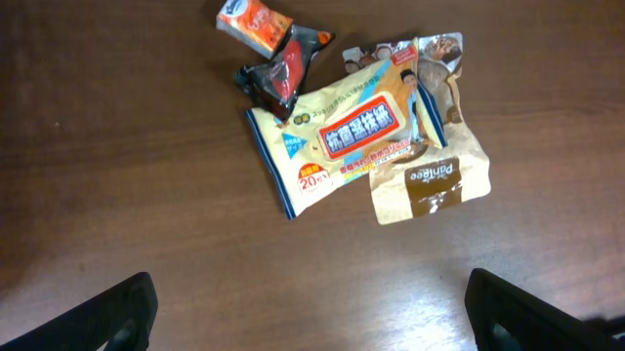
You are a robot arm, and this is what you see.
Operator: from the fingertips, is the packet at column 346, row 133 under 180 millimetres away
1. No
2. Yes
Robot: 1
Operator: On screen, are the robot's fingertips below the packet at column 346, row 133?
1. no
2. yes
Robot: 2
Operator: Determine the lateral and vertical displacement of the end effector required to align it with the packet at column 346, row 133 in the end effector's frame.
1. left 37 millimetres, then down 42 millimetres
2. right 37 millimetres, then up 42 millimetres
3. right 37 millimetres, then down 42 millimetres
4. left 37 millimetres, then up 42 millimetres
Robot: 3
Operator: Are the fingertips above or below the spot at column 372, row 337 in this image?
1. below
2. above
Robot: 2
